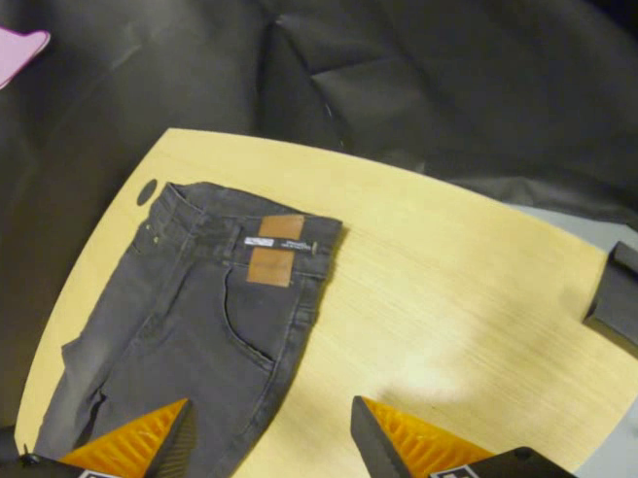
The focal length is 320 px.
Q1. What is the distance between the camera and pixel (8, 307)?
A1. 15.8 in

Q2. I need to know if pixel (139, 213) is closer than 44 in to the camera.
A2. yes

Q3. Is pixel (126, 254) more distant from the camera than 20 in?
A3. no

Q4. How far are pixel (478, 103) and pixel (126, 254) from each other?
A4. 35.5 in

Q5. Next: depth of pixel (358, 275) minus depth of pixel (113, 448).
A5. 6.4 in

Q6. Report the depth value at pixel (414, 359).
A6. 7.1 in

Q7. Between pixel (8, 307) and pixel (414, 359), how far is it?
A7. 29.9 in

